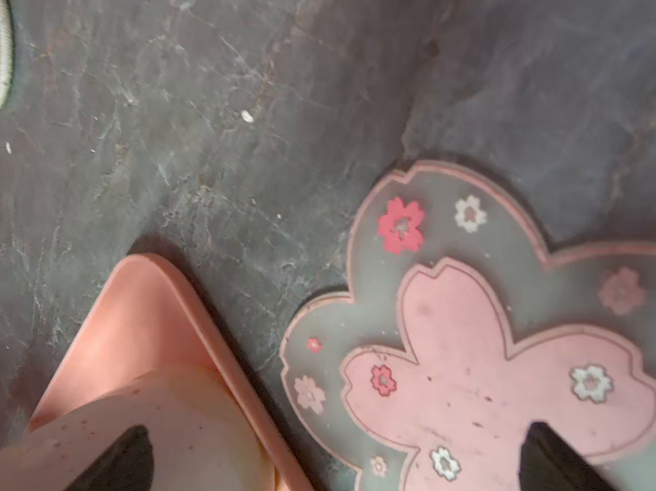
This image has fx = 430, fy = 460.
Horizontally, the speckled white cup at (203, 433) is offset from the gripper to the left.
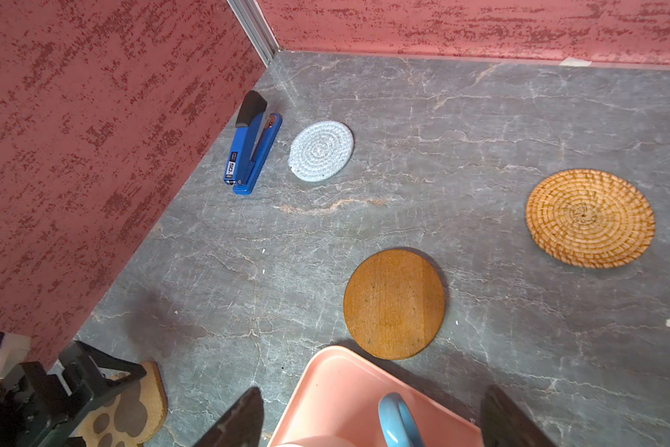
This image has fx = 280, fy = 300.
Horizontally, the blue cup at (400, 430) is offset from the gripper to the right.
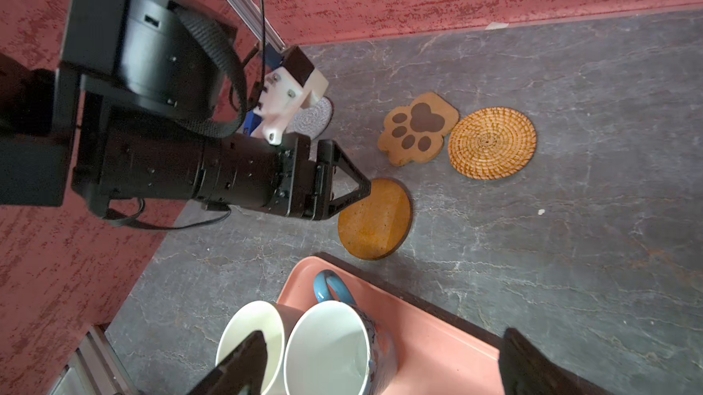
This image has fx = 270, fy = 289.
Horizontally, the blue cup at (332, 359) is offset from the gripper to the left.
